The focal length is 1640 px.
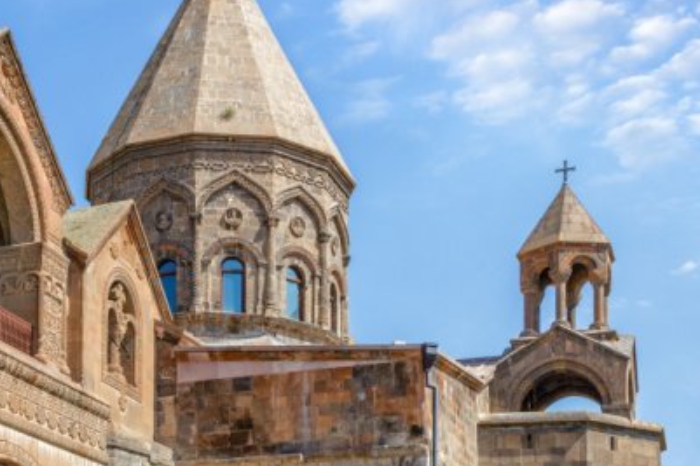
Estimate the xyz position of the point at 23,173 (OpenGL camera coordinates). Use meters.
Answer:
(-4.33, 0.79, -21.57)

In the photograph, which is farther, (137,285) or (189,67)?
(189,67)

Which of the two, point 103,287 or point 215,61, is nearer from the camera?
point 103,287

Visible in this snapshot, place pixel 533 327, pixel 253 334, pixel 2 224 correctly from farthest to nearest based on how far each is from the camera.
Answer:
pixel 533 327 > pixel 253 334 > pixel 2 224

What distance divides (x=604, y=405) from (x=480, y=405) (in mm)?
5470

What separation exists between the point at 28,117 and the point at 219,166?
30.0 ft

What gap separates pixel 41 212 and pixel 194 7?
1245cm

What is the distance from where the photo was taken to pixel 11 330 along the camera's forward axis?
21217 mm

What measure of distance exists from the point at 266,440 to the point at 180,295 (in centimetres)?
540

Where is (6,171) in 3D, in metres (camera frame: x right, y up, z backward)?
(-4.57, 0.81, -21.60)

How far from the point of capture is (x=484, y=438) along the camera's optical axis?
2891 centimetres

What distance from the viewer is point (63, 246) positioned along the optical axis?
22.3 metres

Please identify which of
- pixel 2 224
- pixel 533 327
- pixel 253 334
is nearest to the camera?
pixel 2 224

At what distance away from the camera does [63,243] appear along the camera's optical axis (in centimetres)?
2235

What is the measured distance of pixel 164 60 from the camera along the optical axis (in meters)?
32.5

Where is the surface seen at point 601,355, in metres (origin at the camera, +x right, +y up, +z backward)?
(5.19, -2.53, -34.54)

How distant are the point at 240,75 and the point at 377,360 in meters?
8.67

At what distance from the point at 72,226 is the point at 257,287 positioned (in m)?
7.07

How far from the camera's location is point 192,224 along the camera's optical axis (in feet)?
99.6

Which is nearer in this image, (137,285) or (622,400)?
(137,285)

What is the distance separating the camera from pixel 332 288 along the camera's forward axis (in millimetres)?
31812

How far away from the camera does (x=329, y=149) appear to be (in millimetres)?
32244

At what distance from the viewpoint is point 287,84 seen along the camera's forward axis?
107 ft
